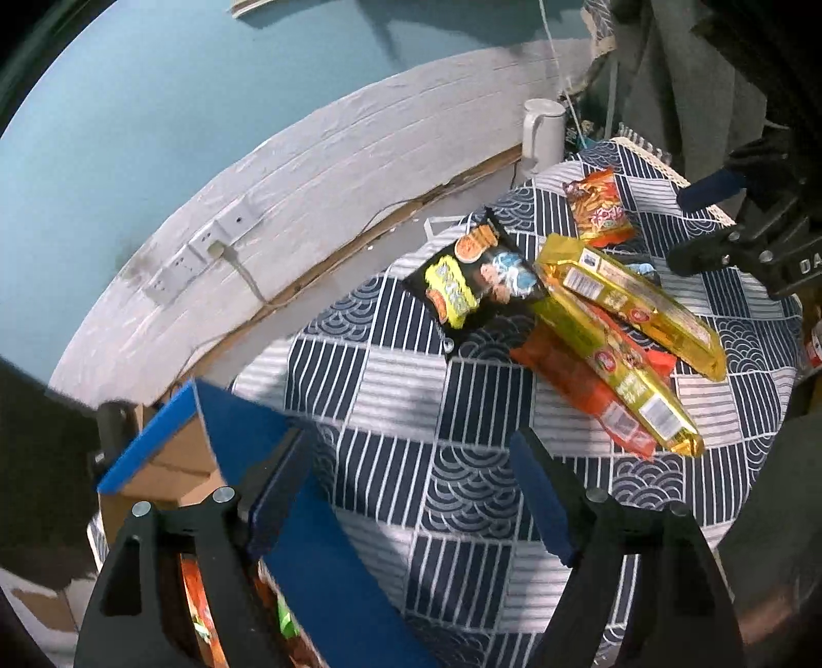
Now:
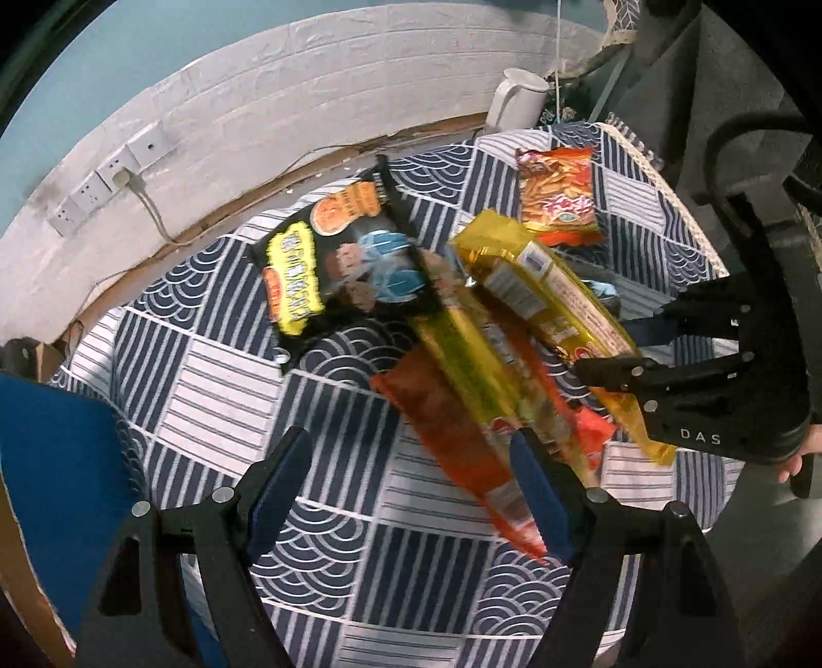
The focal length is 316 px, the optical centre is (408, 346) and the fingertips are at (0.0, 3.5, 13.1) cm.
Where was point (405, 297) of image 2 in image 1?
[527, 290]
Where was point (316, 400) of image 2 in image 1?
[474, 376]
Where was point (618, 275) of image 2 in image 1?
[655, 256]
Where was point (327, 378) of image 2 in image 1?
[478, 359]
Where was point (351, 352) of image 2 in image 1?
[491, 339]
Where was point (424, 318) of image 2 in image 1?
[539, 303]
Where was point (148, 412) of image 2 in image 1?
[336, 407]
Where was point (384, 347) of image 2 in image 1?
[511, 334]
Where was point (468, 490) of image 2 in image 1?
[589, 416]
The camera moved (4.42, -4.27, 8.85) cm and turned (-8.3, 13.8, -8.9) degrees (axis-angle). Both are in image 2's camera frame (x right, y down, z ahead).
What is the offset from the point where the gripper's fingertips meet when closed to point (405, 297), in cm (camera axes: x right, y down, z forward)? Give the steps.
Match in image 1: (527, 290)
Lens distortion: too large to triangulate
Depth by eye ≈ 14.2 cm
Right of the camera = (x − centre x) × depth / focal length = (405 − 408) × 14.2 / 316 = -0.1 cm
Down from the camera = (y − centre y) × depth / focal length = (297 − 346) × 14.2 / 316 = -2.2 cm
From the fingertips = (right, down, depth) − fingertips = (-0.1, -2.2, 14.2) − (0.0, 3.5, 13.1) = (-0.1, -5.7, 1.1) cm
Between the fingers? no
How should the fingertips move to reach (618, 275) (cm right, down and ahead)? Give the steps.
Match in image 1: (655, 256)
Lens distortion: too large to triangulate
Depth by eye ≈ 23.1 cm
Right of the camera ≈ 18.7 cm
Down from the camera ≈ -6.4 cm
From the fingertips = (right, down, depth) − fingertips = (18.7, -6.4, 23.1) − (0.0, 3.5, 13.1) = (18.7, -9.9, 10.0) cm
Between the fingers? no
